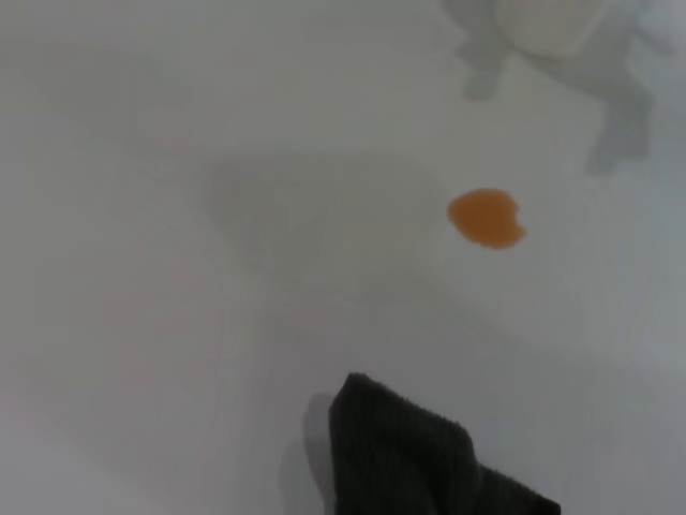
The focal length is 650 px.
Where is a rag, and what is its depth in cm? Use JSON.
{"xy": [414, 456], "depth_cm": 19.5}
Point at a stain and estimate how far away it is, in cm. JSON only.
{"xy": [487, 217], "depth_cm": 28.9}
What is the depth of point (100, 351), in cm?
22.4
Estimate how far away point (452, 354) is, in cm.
24.9
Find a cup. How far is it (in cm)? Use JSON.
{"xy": [547, 21], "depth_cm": 33.7}
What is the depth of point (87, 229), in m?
0.248
